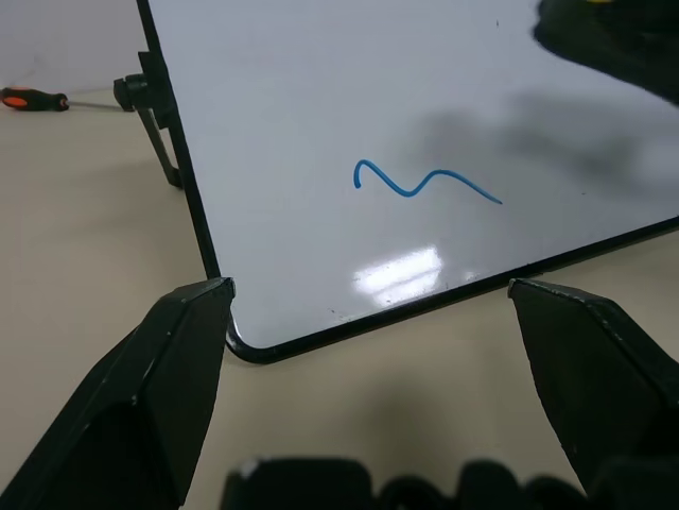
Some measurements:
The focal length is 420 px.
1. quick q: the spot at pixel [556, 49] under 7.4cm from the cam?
nope
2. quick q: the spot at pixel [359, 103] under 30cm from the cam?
yep
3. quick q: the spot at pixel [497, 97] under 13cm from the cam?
nope
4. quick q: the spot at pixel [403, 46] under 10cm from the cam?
nope
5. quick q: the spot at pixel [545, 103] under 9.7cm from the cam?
nope
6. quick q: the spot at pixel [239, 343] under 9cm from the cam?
nope
